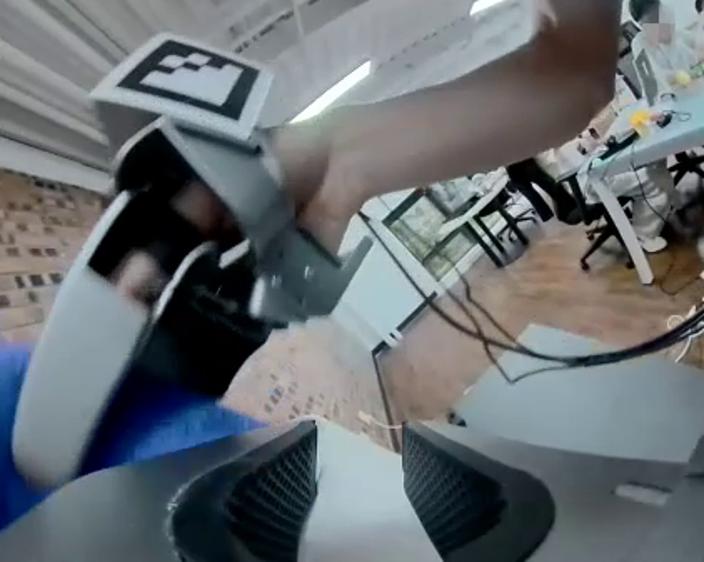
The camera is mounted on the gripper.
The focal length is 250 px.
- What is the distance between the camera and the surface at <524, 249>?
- Close to 245.0 centimetres.
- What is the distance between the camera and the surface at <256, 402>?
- Close to 92.0 centimetres.
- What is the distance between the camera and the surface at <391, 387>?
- Close to 239.2 centimetres.
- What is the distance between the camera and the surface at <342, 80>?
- Close to 183.0 centimetres.
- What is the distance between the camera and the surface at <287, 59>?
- Close to 177.1 centimetres.
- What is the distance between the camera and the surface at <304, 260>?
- Close to 12.8 centimetres.
